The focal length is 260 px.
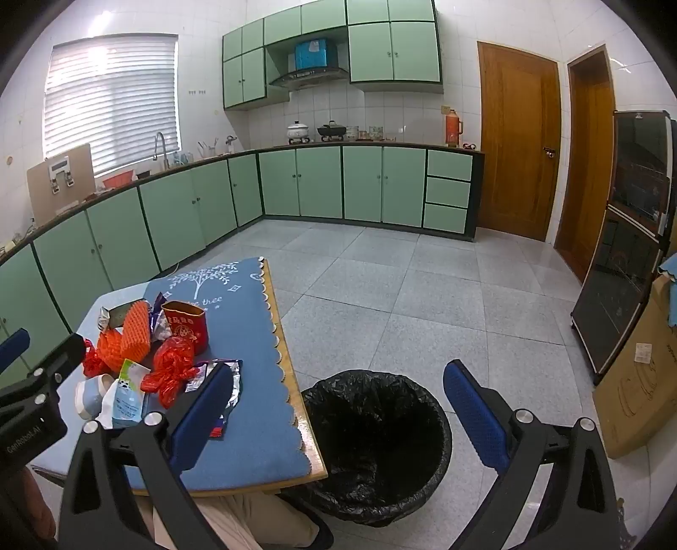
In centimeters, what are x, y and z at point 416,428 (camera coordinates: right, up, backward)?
(18.5, -33.3, -53.5)

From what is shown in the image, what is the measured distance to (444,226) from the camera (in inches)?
81.02

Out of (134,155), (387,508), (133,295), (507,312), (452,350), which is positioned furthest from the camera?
(134,155)

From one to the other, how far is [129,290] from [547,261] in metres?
2.708

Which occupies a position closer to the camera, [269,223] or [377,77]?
[377,77]

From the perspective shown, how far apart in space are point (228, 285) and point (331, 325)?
0.709 metres

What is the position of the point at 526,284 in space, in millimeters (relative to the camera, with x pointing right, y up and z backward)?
(1284, 27, -1439)

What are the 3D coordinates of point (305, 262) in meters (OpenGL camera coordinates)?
(-0.226, 0.175, -1.773)

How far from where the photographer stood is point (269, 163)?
2.369 meters

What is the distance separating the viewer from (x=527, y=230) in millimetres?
2181

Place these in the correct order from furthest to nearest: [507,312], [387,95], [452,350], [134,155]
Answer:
1. [387,95]
2. [134,155]
3. [507,312]
4. [452,350]

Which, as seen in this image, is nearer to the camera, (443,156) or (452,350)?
(452,350)

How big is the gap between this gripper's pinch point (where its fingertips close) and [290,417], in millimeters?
209

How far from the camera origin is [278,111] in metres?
2.535

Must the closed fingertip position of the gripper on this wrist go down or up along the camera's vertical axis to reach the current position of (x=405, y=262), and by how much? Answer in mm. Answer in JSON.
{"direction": "up", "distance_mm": 214}

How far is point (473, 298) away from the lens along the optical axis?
1346 mm

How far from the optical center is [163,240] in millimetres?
1614

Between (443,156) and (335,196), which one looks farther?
(335,196)

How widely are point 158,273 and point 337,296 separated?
138.4 cm

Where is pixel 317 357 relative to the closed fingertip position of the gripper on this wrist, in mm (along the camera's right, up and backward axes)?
(-88, -247, -914)

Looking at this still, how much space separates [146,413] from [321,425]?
1.318 ft

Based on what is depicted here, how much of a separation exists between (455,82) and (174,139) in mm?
2793

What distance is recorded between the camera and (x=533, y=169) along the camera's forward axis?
6.063 ft

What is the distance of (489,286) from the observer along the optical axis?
4.729 feet

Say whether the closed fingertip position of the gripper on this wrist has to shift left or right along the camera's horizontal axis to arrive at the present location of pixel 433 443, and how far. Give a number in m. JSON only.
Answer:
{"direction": "right", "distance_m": 0.206}

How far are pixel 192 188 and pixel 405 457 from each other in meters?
2.181

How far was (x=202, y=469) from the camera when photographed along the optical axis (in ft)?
0.702
